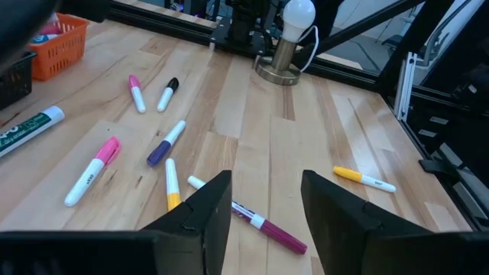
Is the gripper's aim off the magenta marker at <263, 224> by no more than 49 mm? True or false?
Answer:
False
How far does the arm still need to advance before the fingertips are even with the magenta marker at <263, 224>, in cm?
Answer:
Approx. 9.9 cm
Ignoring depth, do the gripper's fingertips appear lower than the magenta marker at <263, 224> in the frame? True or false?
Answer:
False
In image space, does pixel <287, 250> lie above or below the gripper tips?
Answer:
Below
